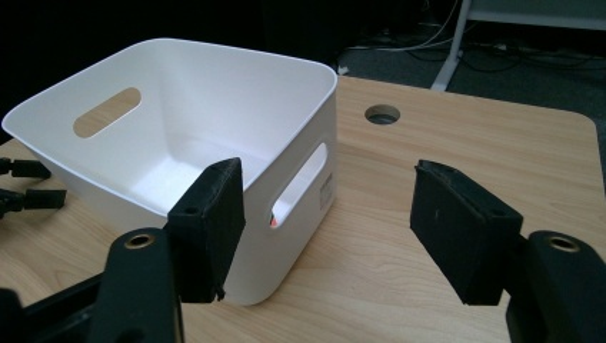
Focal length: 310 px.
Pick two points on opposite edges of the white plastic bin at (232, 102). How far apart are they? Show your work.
Physical span ≈ 28.2 cm
Opposite edges: (95, 65), (324, 214)
Apparent span = sqrt((324 - 95)^2 + (214 - 65)^2) = 273 px
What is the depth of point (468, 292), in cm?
7.4
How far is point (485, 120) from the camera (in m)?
0.414
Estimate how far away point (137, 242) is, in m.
0.067
